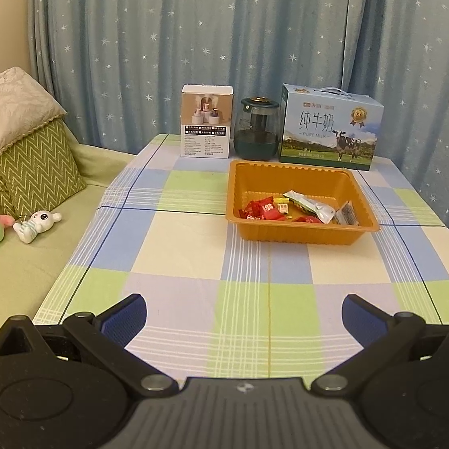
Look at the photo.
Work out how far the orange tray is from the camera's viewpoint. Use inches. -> 25.8 inches
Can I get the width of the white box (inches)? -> 5.2 inches
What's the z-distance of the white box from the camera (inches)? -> 28.7 inches
